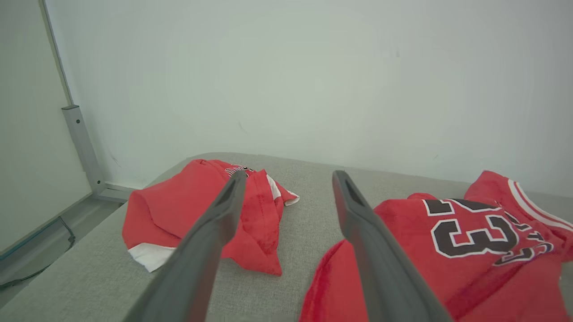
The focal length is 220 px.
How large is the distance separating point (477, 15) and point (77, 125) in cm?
105.5

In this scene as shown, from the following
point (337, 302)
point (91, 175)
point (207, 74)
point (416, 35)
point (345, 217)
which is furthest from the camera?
point (91, 175)

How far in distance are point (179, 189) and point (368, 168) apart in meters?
0.513

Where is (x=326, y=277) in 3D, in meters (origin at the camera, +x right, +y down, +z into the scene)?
(0.039, 0.116, 0.203)

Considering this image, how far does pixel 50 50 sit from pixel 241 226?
728 millimetres

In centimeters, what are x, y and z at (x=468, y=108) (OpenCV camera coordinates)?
(45.1, -11.2, 51.9)

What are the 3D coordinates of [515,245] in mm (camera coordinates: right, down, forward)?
(215, 85, 190)

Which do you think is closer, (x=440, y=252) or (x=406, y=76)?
(x=440, y=252)

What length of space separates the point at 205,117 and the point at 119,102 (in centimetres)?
26.7

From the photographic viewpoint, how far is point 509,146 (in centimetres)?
53.9

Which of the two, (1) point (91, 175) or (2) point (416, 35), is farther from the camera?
(1) point (91, 175)

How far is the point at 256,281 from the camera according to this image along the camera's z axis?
0.208 metres

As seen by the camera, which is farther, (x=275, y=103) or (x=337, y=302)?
(x=275, y=103)

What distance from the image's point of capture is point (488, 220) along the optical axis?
207 millimetres

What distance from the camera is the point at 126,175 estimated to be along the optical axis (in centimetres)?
73.8

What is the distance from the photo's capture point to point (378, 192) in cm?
35.5

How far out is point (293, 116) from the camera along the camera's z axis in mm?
582

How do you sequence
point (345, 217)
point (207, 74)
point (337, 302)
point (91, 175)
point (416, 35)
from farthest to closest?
point (91, 175)
point (207, 74)
point (416, 35)
point (337, 302)
point (345, 217)

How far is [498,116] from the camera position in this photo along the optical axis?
51.6 centimetres

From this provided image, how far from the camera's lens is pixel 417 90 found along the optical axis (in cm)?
51.8

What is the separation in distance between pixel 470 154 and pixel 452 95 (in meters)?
0.175

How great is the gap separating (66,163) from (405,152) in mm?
961

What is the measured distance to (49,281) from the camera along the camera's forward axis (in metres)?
0.205
